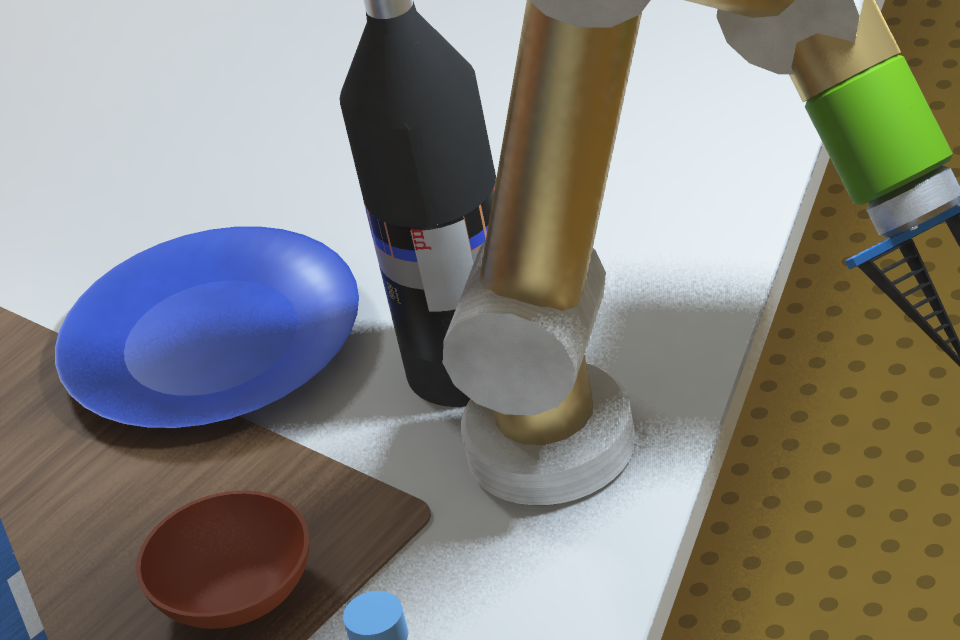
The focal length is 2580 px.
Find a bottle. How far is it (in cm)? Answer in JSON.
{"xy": [419, 179], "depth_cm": 162.8}
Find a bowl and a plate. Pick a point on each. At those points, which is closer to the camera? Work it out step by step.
Bowl: pixel (224, 559), depth ≈ 166.2 cm
Plate: pixel (206, 327), depth ≈ 185.1 cm
Depths: 166.2 < 185.1
Answer: bowl
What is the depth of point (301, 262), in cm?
187.8
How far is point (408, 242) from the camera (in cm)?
166.3
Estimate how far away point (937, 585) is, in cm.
271.1
